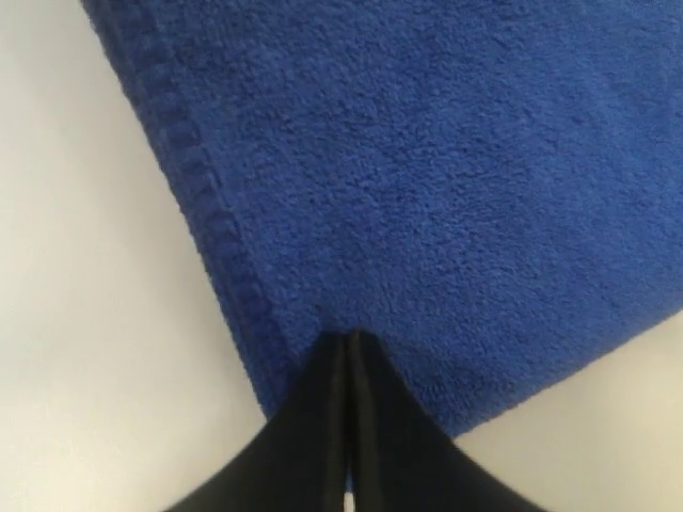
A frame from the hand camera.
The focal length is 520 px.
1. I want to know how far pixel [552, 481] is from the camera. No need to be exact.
About 16 cm.
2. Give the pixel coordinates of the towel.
[426, 160]
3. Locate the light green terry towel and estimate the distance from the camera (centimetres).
No light green terry towel in view.
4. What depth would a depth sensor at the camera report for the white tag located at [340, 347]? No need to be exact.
Can't see any white tag.
